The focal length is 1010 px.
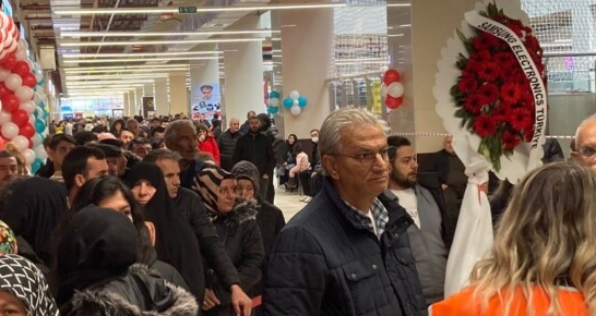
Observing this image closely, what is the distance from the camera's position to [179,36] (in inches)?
989

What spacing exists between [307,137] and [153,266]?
1550cm

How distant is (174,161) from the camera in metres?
4.77

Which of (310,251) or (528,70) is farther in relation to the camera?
(528,70)

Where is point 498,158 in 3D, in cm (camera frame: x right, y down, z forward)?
(79, 0, 400)

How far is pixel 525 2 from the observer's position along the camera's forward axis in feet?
36.3

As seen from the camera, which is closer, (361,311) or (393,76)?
(361,311)

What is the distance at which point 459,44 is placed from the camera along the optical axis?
4156mm

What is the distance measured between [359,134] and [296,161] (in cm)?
1502

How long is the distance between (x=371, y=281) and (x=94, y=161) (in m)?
2.03

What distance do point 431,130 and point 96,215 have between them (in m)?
9.14

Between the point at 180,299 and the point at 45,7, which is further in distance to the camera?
the point at 45,7

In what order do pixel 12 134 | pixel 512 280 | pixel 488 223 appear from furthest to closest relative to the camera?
pixel 12 134 > pixel 488 223 > pixel 512 280

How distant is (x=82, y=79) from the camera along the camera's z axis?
48566 millimetres

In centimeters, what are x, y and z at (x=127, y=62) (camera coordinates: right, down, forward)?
(-635, -355, 3746)

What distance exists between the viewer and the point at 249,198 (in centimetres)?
499

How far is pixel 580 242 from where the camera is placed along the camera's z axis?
73.4 inches

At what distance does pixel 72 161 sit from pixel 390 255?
209 centimetres

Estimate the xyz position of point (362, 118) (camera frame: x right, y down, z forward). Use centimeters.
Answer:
(17, -11, 267)

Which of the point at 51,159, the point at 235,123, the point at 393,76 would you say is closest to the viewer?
the point at 51,159

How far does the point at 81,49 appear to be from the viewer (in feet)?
98.9

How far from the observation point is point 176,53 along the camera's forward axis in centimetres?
3198

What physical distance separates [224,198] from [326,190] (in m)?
2.33
